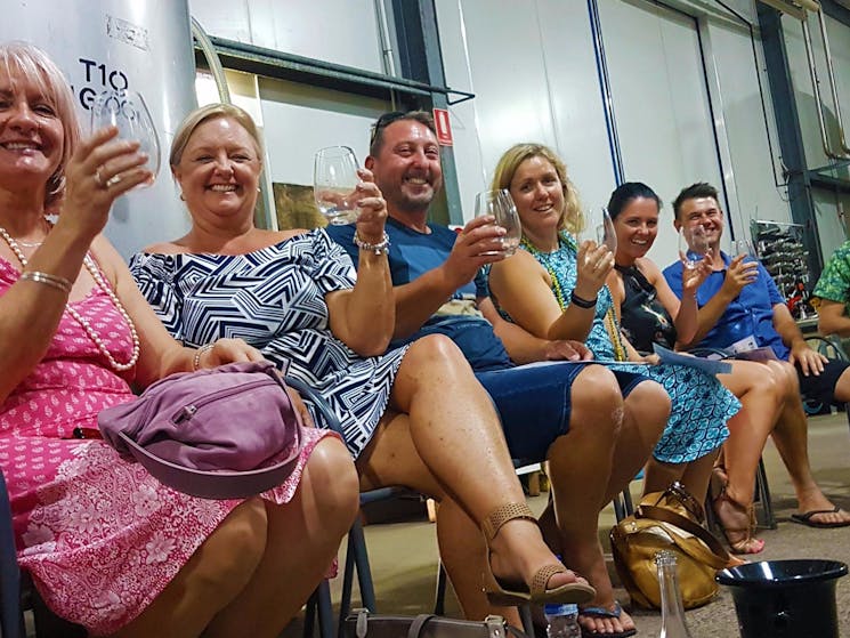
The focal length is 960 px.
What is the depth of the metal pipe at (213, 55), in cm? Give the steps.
Endpoints: (193, 17), (230, 102)
Physical size ≈ 34.4 cm
Size in the image = √((230 - 193)² + (102 - 17)²) = 93 px
Depth = focal length × physical size / size in the image = 960 × 34.4 / 93 = 355.1 cm
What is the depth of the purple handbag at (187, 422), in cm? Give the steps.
Endpoints: (98, 429), (303, 429)
Physical size ≈ 25.7 cm
Size in the image = 303 - 98 = 205 px
Depth = focal length × physical size / size in the image = 960 × 25.7 / 205 = 120.4 cm
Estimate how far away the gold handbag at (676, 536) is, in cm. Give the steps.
Endpoints: (640, 499), (709, 603)
Physical size ≈ 29.0 cm
Size in the image = √((709 - 640)² + (603 - 499)²) = 125 px
Depth = focal length × physical size / size in the image = 960 × 29.0 / 125 = 222.7 cm
